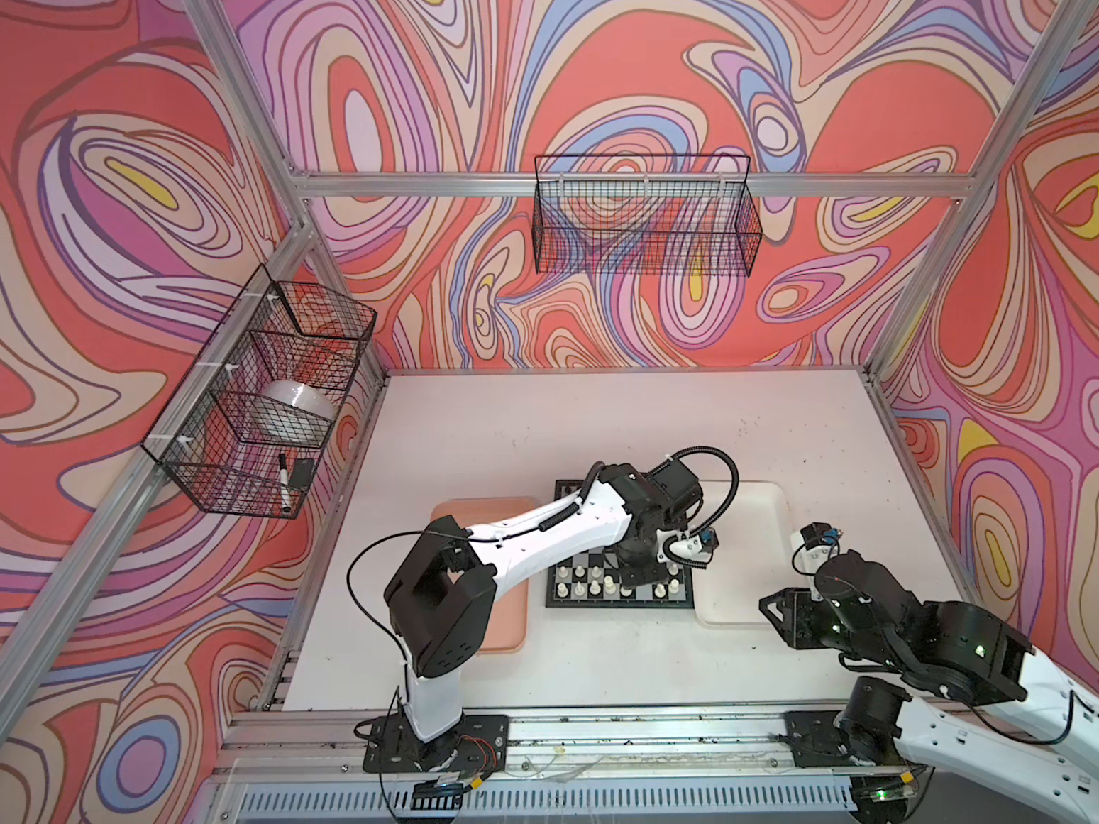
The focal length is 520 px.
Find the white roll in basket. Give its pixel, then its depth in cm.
(292, 411), 71.1 cm
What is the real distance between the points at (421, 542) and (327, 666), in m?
0.507
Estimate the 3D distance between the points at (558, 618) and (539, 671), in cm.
8.7
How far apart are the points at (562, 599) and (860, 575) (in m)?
0.497
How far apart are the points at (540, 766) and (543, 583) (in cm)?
26.2
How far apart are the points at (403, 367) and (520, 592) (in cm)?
66.5
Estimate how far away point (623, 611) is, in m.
0.875
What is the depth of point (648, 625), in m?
0.861
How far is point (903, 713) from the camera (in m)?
0.643
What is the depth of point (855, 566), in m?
0.531
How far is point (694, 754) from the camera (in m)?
0.742
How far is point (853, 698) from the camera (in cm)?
68.9
